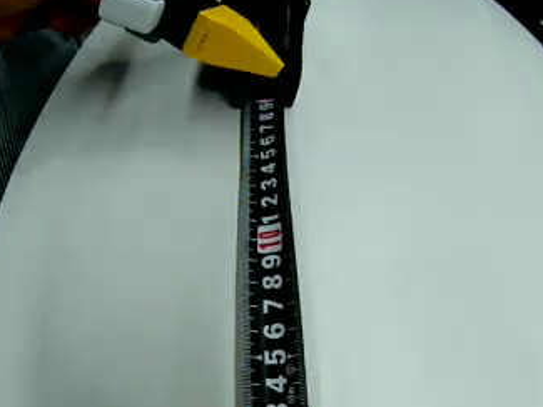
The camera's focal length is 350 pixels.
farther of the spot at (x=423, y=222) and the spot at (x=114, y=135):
the spot at (x=114, y=135)
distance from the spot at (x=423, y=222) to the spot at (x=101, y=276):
15.9 centimetres
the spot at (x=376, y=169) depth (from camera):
18.5 centimetres
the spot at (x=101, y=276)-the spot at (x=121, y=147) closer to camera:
the spot at (x=101, y=276)
